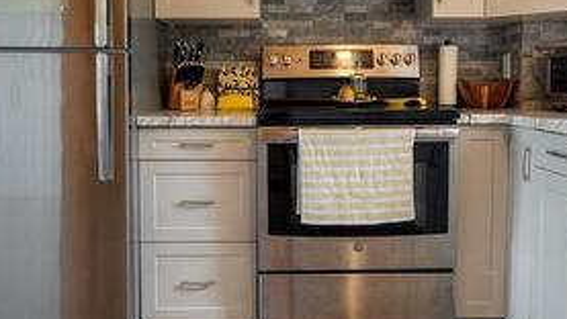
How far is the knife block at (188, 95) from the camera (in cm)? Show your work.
Edges: (167, 93), (203, 93)
Real span: about 15.9 cm
Apparent span = 203 - 167 = 36 px
Focal length: about 510 px
Depth = focal length * real span / apparent span = 510 * 15.9 / 36 = 225.2 cm
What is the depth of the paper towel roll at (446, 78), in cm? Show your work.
Edges: (448, 41), (446, 107)
Real span: about 31.2 cm
Apparent span = sqrt((448 - 446)^2 + (107 - 41)^2) = 66 px
Depth = focal length * real span / apparent span = 510 * 31.2 / 66 = 241.1 cm
